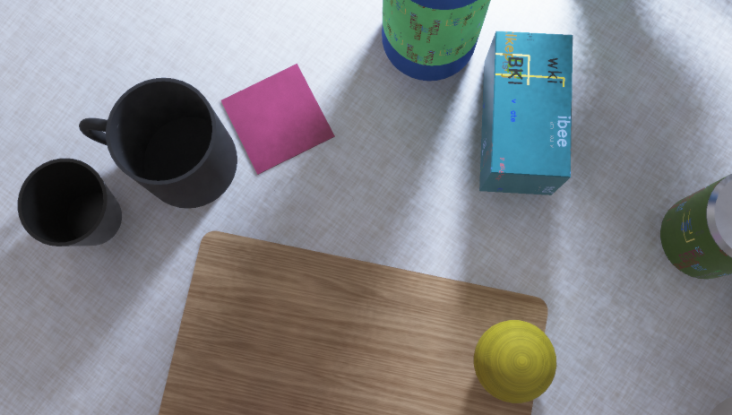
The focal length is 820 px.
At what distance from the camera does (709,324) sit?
0.704 metres

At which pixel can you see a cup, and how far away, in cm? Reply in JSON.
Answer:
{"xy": [68, 205], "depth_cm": 72.1}

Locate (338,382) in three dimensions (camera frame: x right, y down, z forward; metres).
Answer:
(-0.024, 0.149, 0.696)

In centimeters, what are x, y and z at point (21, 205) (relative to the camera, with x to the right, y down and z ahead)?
(-27.6, -0.1, 65.3)

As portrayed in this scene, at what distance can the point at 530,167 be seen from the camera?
656 mm

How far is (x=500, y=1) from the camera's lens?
2.494 ft

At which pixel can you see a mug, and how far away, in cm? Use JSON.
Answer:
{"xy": [168, 142], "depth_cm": 73.4}

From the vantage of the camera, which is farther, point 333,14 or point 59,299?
point 333,14

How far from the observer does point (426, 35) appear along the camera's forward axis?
2.112 ft

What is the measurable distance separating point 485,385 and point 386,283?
0.403 ft

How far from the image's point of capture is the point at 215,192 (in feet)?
2.326

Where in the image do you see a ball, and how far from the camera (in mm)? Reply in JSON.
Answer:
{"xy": [515, 361], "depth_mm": 633}

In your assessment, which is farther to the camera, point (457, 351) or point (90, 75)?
point (90, 75)

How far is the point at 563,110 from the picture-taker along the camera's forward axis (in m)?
0.664

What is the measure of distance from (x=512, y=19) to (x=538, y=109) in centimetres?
13.3

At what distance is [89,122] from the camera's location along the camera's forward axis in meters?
0.652

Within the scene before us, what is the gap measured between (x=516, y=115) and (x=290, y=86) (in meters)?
0.211

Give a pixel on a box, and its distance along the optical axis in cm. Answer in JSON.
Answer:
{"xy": [527, 113], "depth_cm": 66.4}

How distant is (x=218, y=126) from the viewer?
2.118 feet

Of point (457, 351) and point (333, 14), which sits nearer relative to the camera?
point (457, 351)

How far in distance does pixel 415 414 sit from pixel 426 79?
0.974 feet
